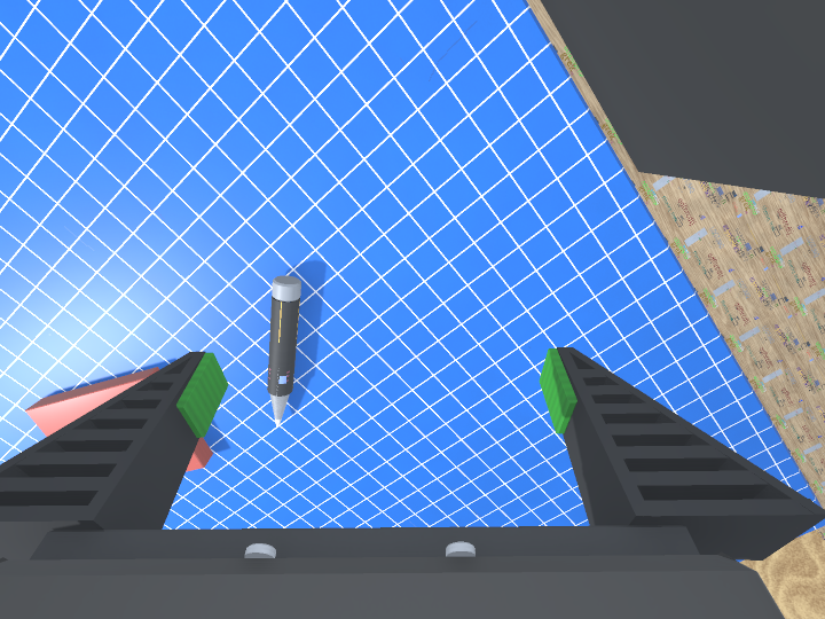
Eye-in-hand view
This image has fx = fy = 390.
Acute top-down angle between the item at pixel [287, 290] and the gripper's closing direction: 78°
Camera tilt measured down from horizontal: 67°
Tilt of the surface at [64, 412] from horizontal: 0°
